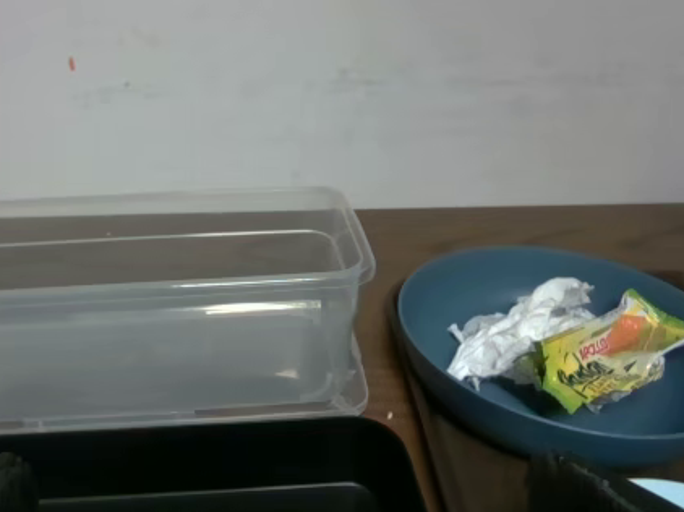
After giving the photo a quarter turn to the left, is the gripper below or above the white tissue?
Below
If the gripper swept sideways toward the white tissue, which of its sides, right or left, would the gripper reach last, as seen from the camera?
Right
